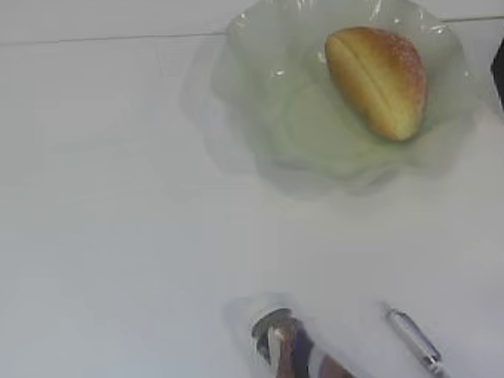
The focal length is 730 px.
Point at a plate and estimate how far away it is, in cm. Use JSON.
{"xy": [273, 83], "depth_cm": 64.9}
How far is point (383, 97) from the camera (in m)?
0.594
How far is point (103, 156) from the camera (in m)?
0.616
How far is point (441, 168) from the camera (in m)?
0.620
